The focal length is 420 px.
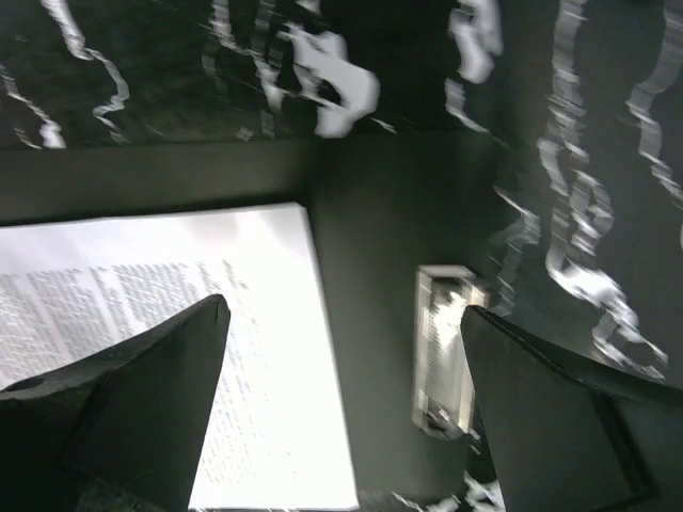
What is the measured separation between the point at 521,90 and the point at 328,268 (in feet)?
0.352

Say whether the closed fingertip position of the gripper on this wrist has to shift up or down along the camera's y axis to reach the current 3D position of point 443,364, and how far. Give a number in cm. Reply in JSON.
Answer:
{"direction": "down", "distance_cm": 3.4}

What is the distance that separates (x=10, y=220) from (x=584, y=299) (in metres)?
0.271

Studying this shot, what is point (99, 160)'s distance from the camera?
7.03 inches

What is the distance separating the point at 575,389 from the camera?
0.248ft

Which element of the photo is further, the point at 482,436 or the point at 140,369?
the point at 482,436

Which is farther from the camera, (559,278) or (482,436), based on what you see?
(482,436)

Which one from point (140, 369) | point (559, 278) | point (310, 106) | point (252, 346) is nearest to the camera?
point (140, 369)

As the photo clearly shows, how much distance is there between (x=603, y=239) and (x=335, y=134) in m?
0.122

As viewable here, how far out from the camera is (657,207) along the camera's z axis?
0.170m

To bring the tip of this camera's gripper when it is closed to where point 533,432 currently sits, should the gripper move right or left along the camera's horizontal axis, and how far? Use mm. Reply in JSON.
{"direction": "right", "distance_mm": 44}

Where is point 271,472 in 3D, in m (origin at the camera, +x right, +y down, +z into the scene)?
(-0.047, 0.133, 0.261)

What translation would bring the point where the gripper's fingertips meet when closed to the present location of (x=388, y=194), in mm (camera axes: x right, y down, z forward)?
(20, -47, 27)

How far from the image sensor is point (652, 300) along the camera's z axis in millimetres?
189

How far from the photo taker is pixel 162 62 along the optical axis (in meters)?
0.159

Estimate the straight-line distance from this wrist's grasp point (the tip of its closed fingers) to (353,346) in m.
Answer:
0.068

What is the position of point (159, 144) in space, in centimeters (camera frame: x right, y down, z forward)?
(-7.8, -4.9, 17.4)

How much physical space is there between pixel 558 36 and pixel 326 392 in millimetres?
192

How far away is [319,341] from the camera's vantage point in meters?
0.213

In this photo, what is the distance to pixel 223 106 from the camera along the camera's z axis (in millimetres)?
165

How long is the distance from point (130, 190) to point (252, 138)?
0.062 meters

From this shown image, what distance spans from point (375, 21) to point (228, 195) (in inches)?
3.55

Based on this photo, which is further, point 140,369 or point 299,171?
point 299,171

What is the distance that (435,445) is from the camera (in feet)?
0.788

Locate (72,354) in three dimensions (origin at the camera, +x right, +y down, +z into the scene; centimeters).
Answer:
(-15.1, 5.2, 22.9)

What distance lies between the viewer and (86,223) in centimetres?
19.2

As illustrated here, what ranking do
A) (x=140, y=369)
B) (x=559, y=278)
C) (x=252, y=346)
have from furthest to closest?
1. (x=252, y=346)
2. (x=559, y=278)
3. (x=140, y=369)
